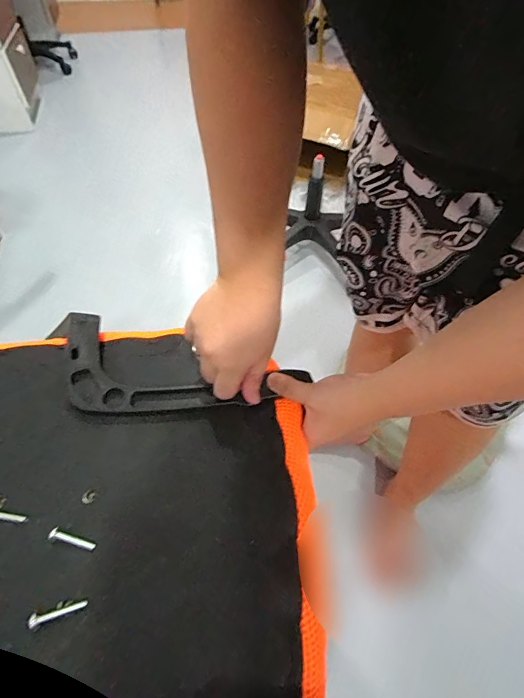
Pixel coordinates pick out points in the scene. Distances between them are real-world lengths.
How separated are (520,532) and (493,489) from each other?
0.411 feet

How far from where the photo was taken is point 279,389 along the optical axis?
365 millimetres

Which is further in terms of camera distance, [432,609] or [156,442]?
[432,609]

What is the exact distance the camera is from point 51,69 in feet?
6.44

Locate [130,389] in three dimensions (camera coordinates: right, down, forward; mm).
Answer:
(-132, 41, 375)

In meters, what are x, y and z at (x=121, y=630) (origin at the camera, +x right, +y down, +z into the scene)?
(-0.104, 0.207, 0.275)

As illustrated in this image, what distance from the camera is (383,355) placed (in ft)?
2.05

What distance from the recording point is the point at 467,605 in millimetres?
961

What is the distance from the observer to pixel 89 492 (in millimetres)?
336

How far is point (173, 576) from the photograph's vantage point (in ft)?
0.98

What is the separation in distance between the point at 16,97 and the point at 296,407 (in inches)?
79.34

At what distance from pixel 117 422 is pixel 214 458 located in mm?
103

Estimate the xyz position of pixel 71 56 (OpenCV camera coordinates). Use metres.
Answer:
(-1.082, -1.666, 2.125)

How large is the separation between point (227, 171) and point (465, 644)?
1215mm

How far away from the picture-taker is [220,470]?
1.129ft

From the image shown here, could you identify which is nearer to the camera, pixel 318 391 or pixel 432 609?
pixel 318 391

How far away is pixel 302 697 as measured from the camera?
243mm

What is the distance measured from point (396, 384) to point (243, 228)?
0.18 meters

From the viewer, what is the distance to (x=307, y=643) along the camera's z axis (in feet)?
0.86

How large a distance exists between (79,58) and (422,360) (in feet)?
9.20

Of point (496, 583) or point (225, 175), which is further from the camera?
point (496, 583)

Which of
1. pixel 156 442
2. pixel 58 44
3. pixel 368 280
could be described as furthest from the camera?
pixel 58 44

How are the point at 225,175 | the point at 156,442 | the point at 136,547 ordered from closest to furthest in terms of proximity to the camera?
the point at 225,175 < the point at 136,547 < the point at 156,442
